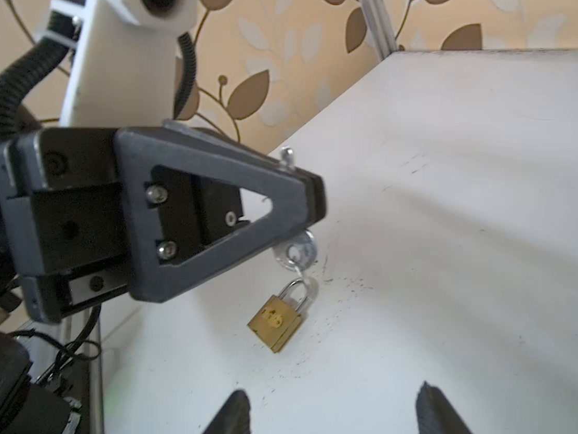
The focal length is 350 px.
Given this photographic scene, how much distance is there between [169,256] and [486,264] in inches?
10.26

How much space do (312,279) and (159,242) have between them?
0.255 m

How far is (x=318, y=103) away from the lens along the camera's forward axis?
763mm

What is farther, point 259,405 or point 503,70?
point 503,70

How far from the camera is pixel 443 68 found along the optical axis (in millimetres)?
561

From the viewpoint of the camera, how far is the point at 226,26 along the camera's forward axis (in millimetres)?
636

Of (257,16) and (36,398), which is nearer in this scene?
(36,398)

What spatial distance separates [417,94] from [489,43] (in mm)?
165

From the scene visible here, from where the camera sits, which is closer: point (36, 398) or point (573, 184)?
point (573, 184)

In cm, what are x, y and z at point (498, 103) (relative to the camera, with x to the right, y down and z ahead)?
(27.8, -14.1, 42.5)

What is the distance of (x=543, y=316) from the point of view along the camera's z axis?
0.233 metres

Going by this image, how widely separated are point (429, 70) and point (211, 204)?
0.557 metres

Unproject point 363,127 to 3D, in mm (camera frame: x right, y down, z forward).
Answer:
(126, -138, 560)

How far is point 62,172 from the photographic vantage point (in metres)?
0.132

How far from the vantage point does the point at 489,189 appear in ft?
1.103

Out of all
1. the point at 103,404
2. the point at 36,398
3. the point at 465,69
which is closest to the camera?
the point at 36,398

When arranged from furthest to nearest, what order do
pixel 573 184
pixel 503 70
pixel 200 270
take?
1. pixel 503 70
2. pixel 573 184
3. pixel 200 270

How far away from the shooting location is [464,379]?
9.29 inches

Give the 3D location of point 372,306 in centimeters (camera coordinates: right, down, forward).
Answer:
(7.9, 7.8, 31.9)

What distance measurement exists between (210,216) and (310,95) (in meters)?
0.642

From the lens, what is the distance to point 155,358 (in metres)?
0.429

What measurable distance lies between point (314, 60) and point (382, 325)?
23.01 inches

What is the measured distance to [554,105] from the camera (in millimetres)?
371
